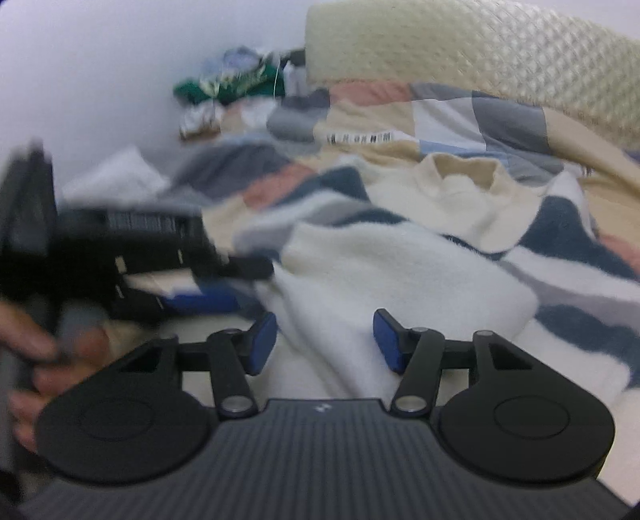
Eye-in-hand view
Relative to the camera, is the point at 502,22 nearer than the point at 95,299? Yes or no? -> No
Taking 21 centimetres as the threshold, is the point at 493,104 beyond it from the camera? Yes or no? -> Yes
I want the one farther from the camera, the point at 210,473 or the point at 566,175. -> point at 566,175
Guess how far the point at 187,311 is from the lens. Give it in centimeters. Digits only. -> 21
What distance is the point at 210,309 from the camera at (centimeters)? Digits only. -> 22
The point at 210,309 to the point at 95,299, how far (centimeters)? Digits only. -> 9
